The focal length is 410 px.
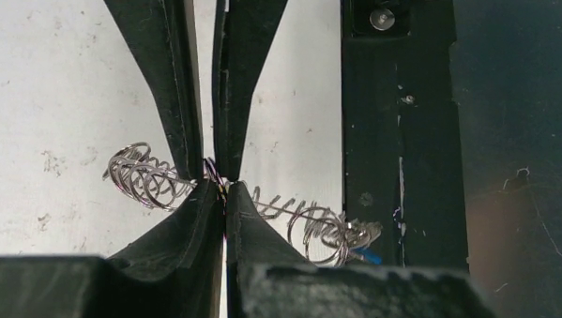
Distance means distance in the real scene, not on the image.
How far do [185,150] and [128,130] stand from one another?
38.3 cm

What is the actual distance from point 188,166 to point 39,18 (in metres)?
0.503

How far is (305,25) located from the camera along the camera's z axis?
1.684 ft

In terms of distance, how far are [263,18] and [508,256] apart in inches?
18.58

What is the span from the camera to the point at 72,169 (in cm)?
46.9

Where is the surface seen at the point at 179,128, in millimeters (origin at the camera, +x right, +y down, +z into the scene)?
(-32, -10, 125)

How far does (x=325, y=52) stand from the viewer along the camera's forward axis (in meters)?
0.508

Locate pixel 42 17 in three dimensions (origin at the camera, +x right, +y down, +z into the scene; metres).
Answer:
(-0.317, -0.189, 0.501)

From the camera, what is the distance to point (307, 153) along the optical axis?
0.486m

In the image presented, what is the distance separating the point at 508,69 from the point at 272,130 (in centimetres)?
29.5

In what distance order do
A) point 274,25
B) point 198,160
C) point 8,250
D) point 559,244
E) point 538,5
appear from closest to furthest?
point 274,25, point 198,160, point 8,250, point 559,244, point 538,5

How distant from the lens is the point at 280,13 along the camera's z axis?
0.338 feet

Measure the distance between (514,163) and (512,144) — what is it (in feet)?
0.072

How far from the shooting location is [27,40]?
49.4cm

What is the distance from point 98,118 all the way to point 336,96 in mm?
293

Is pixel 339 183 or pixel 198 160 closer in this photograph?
pixel 198 160

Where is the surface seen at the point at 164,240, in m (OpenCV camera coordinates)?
(-0.025, 0.018, 0.086)

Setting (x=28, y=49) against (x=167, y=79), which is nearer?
(x=167, y=79)

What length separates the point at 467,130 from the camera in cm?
49.7

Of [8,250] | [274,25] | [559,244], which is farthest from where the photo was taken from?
[559,244]

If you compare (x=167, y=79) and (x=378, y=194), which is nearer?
(x=167, y=79)

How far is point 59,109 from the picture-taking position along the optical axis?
481mm

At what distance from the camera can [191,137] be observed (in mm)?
129
